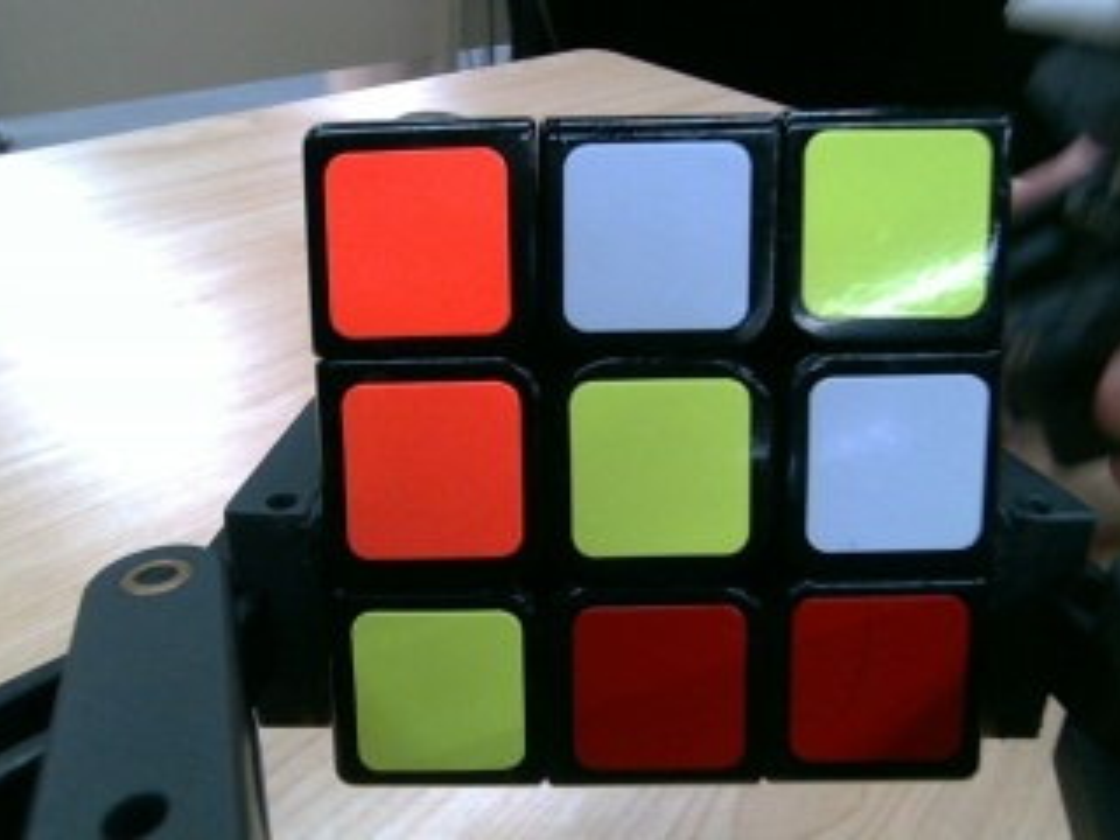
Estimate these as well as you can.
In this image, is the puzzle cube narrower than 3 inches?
Yes
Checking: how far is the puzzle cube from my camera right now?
3 inches
